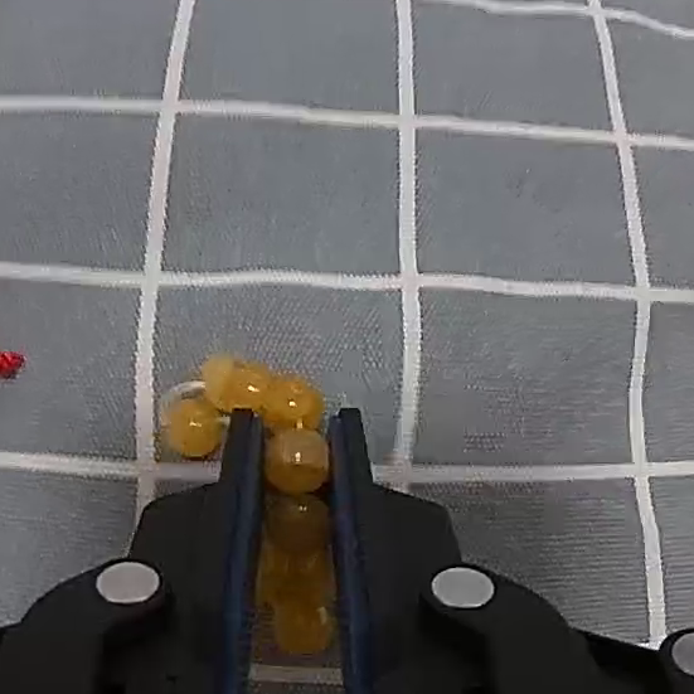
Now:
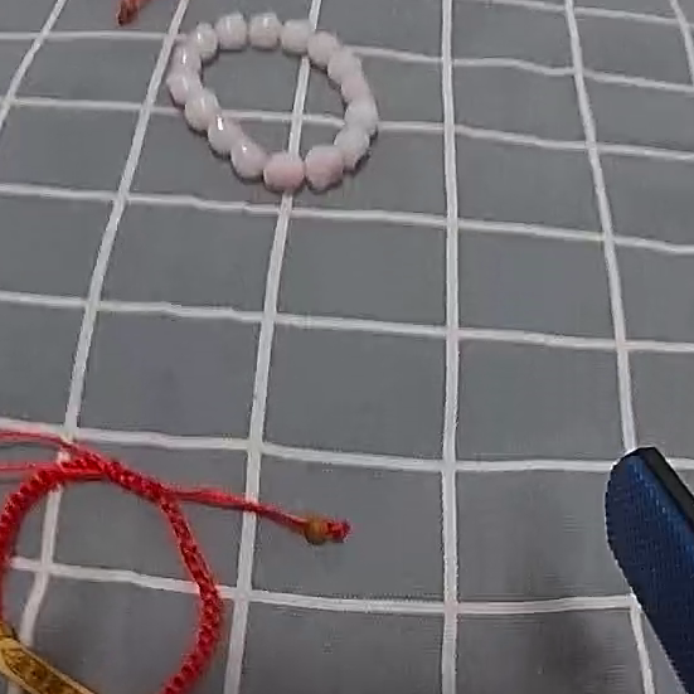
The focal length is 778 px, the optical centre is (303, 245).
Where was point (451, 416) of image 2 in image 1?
[158, 213]
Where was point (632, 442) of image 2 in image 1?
[410, 251]
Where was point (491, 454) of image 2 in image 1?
[208, 263]
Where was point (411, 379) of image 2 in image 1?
[110, 167]
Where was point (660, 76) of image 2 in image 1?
out of view
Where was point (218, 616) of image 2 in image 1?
out of view
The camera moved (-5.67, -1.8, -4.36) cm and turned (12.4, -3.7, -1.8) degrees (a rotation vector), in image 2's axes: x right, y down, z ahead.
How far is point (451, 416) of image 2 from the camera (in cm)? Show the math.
Match in image 1: (158, 213)
Lens distortion: small
Corrected for the turn = (158, 213) rotated by (-12.4, 3.7, 1.8) degrees = (206, 379)
Parallax in x = 206 - 451 = -245 px
Pixels from centre = 206 - 303 = -97 px
Depth = (focal length · move right - pixels from centre · move ahead) / parallax = (778 · (-5.67) - (-97) · (-4.36)) / (-245) = (-4411.26 - 422.92) / (-245) = -4834.18 / (-245) = 19.7 cm
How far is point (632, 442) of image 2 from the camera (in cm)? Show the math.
Match in image 1: (410, 251)
Lens distortion: too large to triangulate
Depth ≈ 18.7 cm
